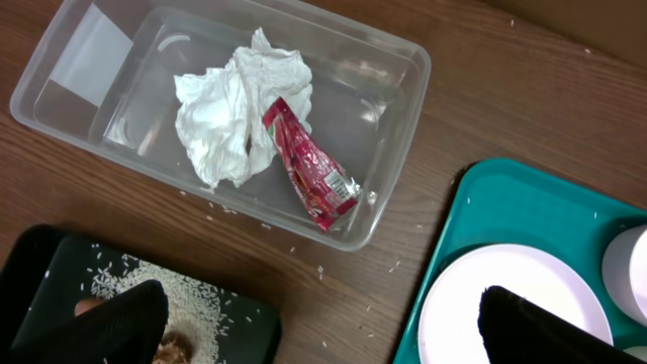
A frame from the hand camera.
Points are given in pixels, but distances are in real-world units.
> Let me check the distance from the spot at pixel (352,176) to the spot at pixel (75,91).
28.8cm.
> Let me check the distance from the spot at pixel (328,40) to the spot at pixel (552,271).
33.1cm.
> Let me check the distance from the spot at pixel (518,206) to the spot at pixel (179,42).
43.5cm.
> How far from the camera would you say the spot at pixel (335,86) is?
38.4cm.
